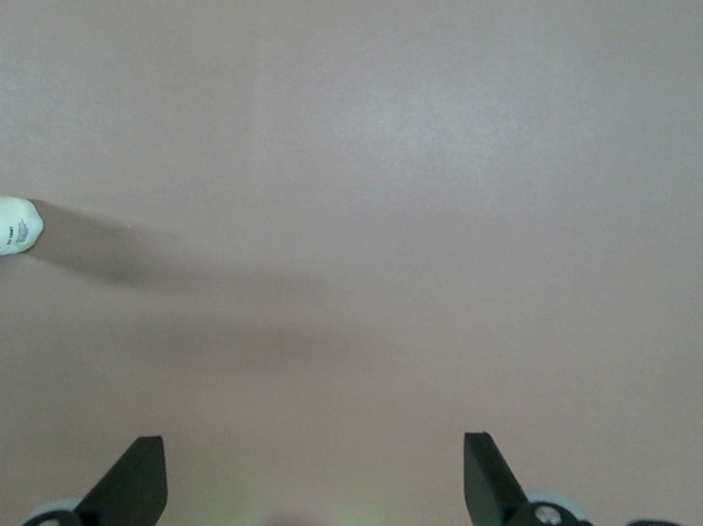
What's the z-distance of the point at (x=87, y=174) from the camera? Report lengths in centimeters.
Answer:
Roughly 65 cm.
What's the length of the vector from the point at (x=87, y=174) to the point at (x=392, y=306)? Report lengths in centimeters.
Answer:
Somewhere around 43 cm.
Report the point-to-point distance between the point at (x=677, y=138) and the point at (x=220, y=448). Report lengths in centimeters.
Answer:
It comes to 73 cm.
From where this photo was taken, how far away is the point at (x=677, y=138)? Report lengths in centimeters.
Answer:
64 cm.
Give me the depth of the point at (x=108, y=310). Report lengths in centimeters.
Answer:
Approximately 67 cm.
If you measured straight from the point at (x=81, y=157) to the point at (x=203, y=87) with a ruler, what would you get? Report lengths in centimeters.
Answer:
Roughly 18 cm in a straight line.
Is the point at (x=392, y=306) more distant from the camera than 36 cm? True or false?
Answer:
true
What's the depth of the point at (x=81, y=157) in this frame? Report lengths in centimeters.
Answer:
It's roughly 64 cm from the lens.
